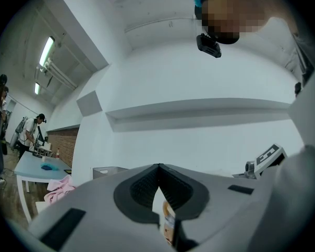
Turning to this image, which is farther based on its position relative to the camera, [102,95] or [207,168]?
[102,95]

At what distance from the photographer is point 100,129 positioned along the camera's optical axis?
594mm

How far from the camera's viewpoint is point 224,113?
54.3cm

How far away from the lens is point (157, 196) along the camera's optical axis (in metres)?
0.444

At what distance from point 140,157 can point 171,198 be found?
55.6 cm

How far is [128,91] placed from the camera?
663 mm

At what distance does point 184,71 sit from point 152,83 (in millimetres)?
309

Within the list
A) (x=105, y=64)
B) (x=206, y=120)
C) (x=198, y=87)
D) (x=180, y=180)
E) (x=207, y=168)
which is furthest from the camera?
(x=105, y=64)

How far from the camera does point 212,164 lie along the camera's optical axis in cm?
44.7

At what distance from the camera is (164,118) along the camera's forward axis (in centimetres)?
66.1

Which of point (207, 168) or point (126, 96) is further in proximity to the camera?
point (126, 96)

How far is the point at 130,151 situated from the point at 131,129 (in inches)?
7.81

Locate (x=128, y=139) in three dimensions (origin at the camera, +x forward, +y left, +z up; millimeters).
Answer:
(672, 263, -124)

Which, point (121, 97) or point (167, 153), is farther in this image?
point (121, 97)

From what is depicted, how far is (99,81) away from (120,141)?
62.3 centimetres

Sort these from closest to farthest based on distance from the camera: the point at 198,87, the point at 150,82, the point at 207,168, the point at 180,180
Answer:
the point at 180,180 → the point at 207,168 → the point at 198,87 → the point at 150,82

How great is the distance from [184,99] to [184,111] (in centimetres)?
15.3

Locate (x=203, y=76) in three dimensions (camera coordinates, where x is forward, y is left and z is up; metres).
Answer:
(0.529, -0.372, 0.401)

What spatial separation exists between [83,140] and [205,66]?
1.349 meters

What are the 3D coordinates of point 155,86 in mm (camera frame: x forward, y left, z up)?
(603, 18, 327)

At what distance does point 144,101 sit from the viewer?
56.7 cm

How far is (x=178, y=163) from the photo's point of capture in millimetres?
510

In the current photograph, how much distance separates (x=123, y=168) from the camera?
0.581m
